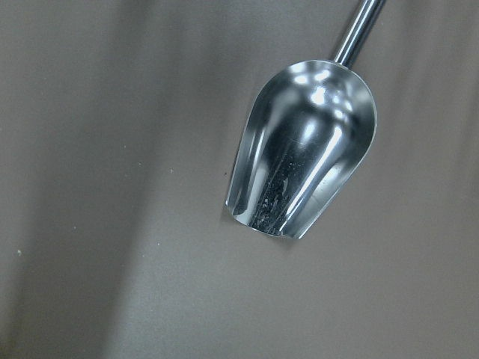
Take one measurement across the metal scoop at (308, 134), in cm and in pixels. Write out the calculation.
Actual size: about 17.2 cm
Endpoints: (270, 234), (348, 31)
Size in pixels = sqrt((348 - 270)^2 + (234 - 31)^2) = 217 px
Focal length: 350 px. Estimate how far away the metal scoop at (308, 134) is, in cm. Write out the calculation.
Depth = focal length * actual size / size in pixels = 350 * 17.2 / 217 = 27.7 cm
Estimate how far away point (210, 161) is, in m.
0.297
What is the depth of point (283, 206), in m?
0.288
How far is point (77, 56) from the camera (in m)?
0.280
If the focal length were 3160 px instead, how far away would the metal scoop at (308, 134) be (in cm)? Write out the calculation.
Depth = focal length * actual size / size in pixels = 3160 * 17.2 / 217 = 250.5 cm
